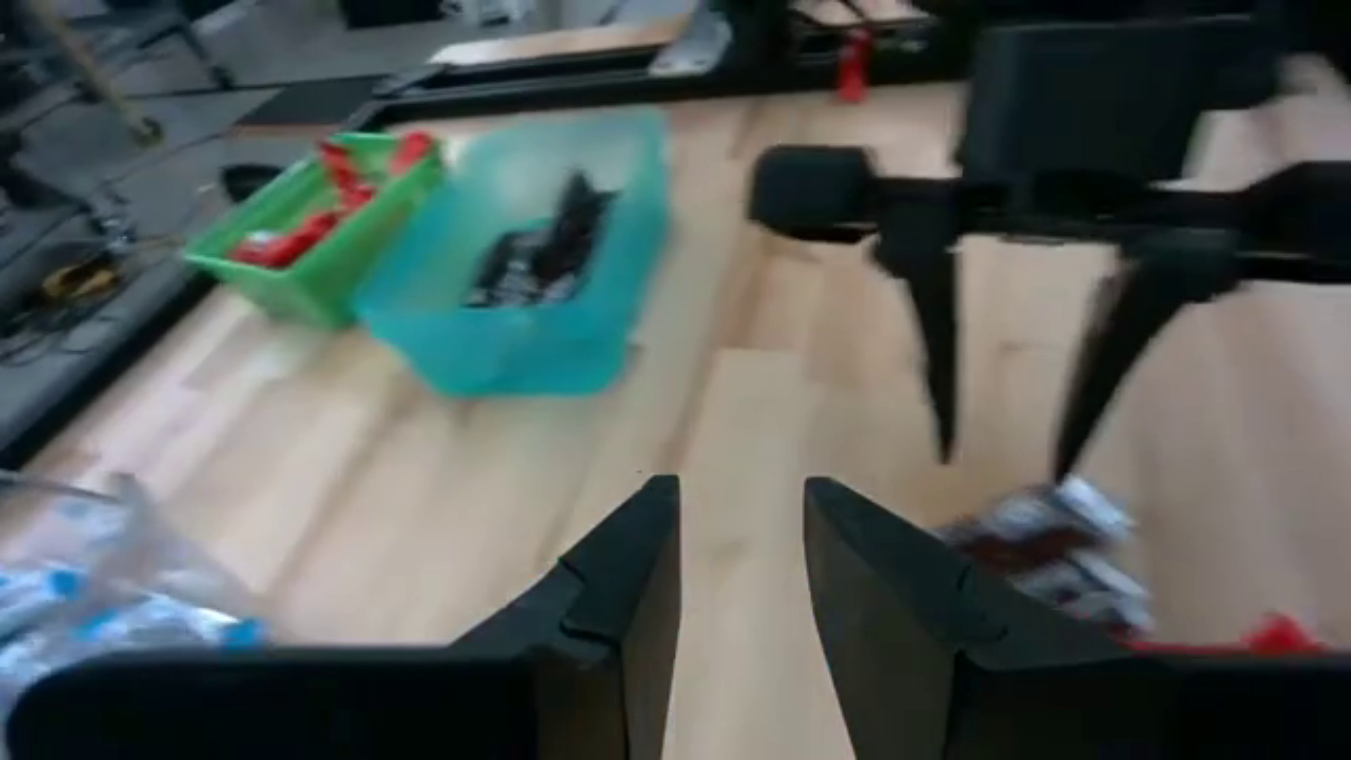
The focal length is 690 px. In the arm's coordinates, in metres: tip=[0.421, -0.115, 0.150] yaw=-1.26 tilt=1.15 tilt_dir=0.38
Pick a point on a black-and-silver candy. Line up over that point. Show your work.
Black-and-silver candy: at (1033, 526)
Where the gripper would land: below the picture
Gap right in the picture ~ 0.097 m
Gap up in the picture ~ 0.077 m
Picture right, in the arm's axes = (cos(yaw), sin(yaw)) = (cos(-1.26), sin(-1.26)) = (0.306, -0.952)
Picture up, in the arm's axes = (-sin(yaw), cos(yaw)) = (0.952, 0.306)
Move = gap right * picture right + gap up * picture up = 0.097 * (0.306, -0.952) + 0.077 * (0.952, 0.306) = (0.103, -0.069) m
New position = tip + move = (0.421, -0.115) + (0.103, -0.069) = (0.524, -0.184) m
Length of the move = sqrt(0.103**2 + (-0.069)**2) = 0.124 m
Lined up already (within 0.02 m)? 0.124 >= 0.02, so no
